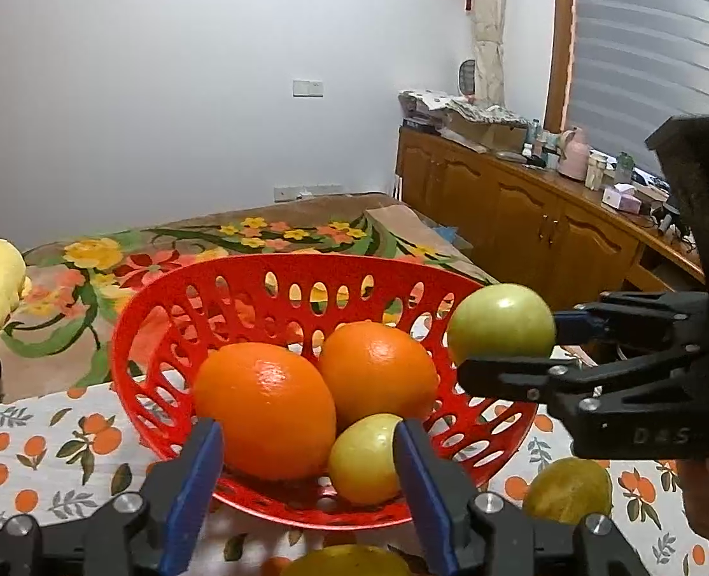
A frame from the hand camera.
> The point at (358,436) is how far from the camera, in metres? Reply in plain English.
The depth of the point at (358,436) is 0.197 m.
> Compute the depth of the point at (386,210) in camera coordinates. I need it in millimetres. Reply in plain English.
In camera coordinates, the point at (386,210) has a depth of 1482 mm.
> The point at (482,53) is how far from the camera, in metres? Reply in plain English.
The camera is separated from the point at (482,53) by 1.805 m.
